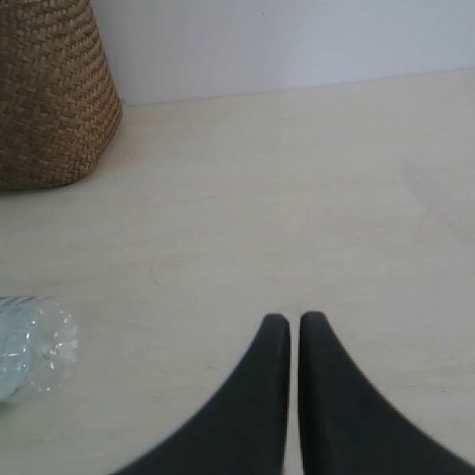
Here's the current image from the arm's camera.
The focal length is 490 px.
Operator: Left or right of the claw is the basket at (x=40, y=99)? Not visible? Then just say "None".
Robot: Left
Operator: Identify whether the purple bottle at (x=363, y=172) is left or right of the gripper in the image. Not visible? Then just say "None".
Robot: None
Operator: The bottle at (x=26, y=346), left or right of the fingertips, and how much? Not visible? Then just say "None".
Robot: Left by 15.6 cm
